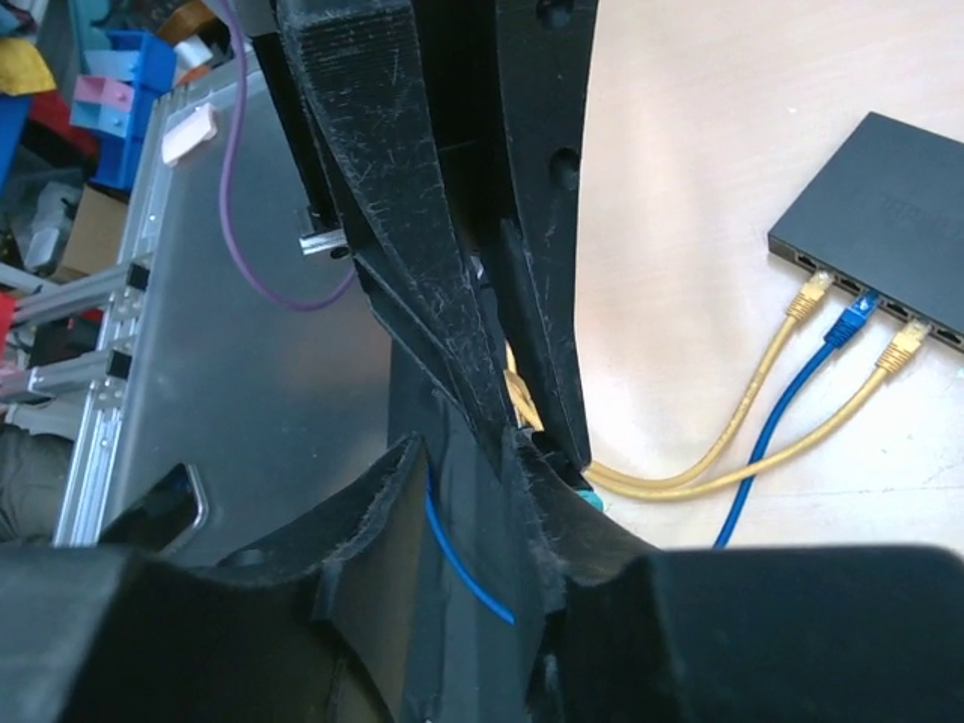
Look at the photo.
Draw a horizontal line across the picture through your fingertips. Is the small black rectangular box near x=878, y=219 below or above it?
Above.
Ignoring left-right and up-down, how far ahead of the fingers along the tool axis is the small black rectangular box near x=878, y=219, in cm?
Roughly 20.9 centimetres.
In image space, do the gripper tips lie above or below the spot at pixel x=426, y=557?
Above.
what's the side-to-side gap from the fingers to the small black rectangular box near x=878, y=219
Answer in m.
Right by 0.240 metres.
